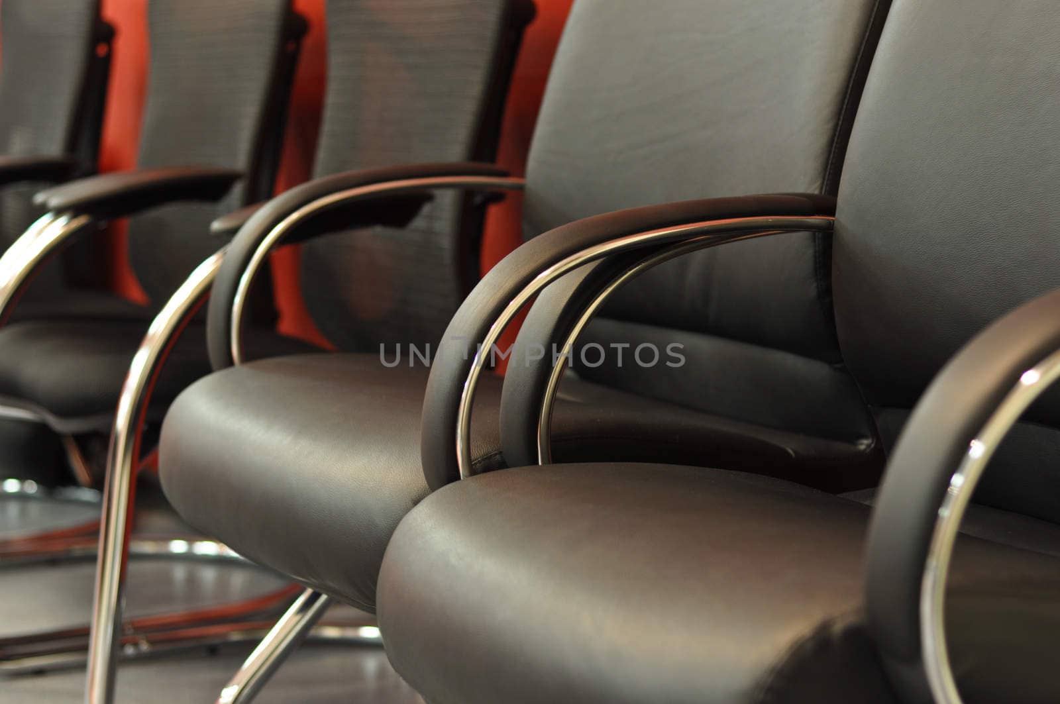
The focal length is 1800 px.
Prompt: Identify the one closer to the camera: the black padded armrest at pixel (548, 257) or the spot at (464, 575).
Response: The nearer one is the spot at (464, 575).

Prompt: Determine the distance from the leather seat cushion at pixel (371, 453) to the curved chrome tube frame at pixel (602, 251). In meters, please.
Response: That's roughly 0.22 meters.

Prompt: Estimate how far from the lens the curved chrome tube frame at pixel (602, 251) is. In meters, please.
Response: Looks like 1.30 meters.

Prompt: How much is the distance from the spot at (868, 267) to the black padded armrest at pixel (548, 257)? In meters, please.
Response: ~0.26 meters

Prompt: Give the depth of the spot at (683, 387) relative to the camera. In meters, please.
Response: It's 1.63 meters away.

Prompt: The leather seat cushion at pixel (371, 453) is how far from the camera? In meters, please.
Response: Depth: 1.32 meters.

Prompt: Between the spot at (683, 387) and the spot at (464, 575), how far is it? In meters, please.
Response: It's about 0.58 meters.

